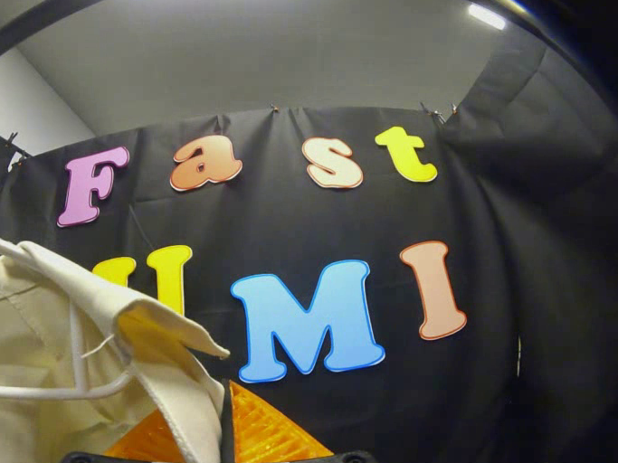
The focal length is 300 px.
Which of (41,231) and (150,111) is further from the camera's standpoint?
(150,111)

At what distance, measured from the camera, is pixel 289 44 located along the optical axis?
1.786 meters

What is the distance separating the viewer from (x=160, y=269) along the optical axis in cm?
63.7

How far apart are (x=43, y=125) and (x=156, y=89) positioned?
0.987m

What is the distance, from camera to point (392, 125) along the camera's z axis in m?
1.017

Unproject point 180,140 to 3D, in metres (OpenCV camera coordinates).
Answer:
(-0.421, -0.373, 0.888)

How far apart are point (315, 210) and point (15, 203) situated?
109.5 cm

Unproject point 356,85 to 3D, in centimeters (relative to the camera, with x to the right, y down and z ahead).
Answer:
(54.4, -147.8, 229.1)

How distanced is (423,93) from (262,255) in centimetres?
270.8

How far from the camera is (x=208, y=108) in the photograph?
2.271m

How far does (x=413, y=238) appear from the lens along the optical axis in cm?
76.9

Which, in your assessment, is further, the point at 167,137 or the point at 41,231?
the point at 167,137

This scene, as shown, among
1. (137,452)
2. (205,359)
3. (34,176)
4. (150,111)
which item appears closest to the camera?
(137,452)

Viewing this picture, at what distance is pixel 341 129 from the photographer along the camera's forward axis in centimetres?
97.7

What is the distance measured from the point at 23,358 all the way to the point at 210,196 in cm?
73.0

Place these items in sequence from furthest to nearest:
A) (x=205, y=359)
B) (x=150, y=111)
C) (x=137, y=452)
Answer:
(x=150, y=111) > (x=205, y=359) > (x=137, y=452)

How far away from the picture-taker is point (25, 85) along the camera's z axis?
1.064 meters

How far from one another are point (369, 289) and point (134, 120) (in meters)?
2.584

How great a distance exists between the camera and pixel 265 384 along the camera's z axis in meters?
0.532

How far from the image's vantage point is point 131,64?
155.6 centimetres

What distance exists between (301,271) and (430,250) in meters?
0.369

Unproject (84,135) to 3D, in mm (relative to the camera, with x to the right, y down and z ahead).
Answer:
(-1929, -1099, 1908)

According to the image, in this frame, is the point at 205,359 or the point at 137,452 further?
the point at 205,359
